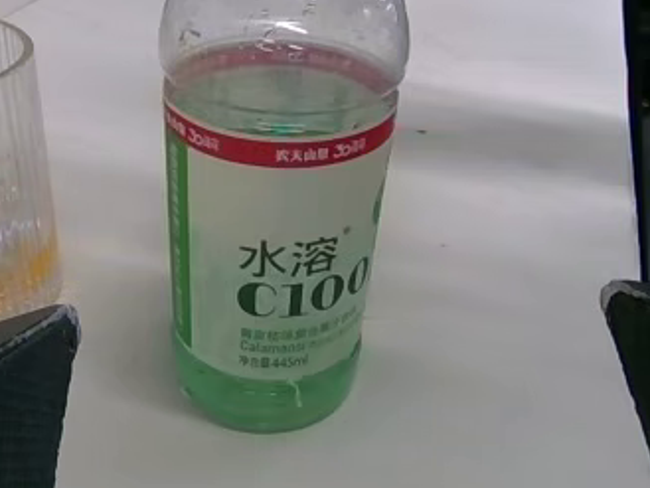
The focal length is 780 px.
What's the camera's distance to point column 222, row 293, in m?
0.212 meters.
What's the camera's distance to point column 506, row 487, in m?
0.232 meters.
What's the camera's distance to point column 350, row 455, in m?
0.237 meters.
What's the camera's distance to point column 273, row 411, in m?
0.236 meters.
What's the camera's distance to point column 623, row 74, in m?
0.491 meters.
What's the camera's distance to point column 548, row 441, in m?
0.247 meters.
